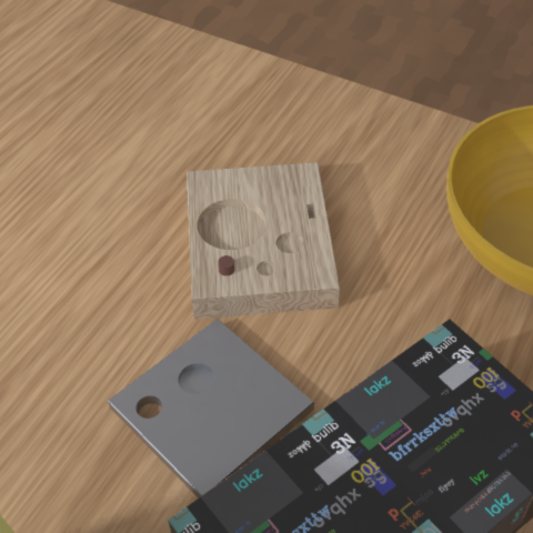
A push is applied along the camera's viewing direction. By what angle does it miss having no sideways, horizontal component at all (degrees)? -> 40 degrees.
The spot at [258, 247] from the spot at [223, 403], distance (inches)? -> 4 inches.
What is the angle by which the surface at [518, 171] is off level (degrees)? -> 43 degrees.
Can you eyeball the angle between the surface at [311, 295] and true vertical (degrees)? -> 1 degree.
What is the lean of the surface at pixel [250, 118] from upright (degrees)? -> 90 degrees.
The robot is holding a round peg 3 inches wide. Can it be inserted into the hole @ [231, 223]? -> No.
